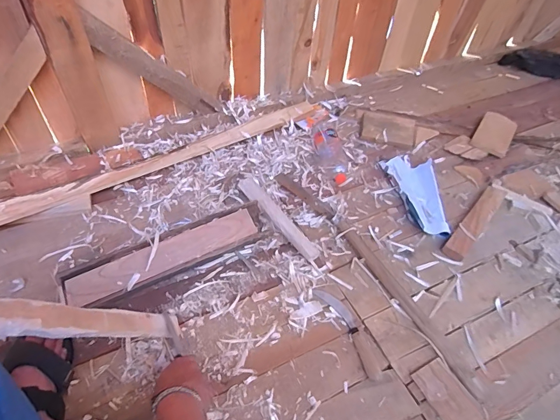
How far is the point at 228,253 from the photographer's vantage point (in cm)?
80.5

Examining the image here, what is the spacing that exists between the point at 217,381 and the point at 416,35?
4.100 ft

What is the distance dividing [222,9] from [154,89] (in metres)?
0.262

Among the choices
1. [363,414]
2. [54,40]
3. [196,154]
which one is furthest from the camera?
[196,154]

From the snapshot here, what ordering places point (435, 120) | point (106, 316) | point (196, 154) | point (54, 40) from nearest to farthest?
1. point (106, 316)
2. point (54, 40)
3. point (196, 154)
4. point (435, 120)

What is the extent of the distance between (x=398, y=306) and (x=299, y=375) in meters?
0.256

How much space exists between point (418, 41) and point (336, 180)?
27.41 inches

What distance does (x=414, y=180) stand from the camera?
102.2cm

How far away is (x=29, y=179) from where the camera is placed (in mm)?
800

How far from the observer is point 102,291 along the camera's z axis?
66.8cm

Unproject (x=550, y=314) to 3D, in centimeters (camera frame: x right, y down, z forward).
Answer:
(56.0, 22.0, 81.7)

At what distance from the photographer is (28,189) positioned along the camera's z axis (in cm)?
78.2

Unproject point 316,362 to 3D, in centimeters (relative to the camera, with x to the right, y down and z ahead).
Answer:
(6.6, 28.2, 68.7)

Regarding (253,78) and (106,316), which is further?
(253,78)

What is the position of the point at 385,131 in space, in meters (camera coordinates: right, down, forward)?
(0.306, -0.229, 1.117)

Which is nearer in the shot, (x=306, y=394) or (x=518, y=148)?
(x=306, y=394)

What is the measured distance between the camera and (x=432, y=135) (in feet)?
3.782

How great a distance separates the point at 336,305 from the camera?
76.3 centimetres

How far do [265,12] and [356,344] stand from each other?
2.709ft

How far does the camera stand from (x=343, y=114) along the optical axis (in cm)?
118.3

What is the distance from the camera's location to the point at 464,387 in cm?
68.6

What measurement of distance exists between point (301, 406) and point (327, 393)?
0.053m

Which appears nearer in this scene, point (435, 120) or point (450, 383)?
point (450, 383)
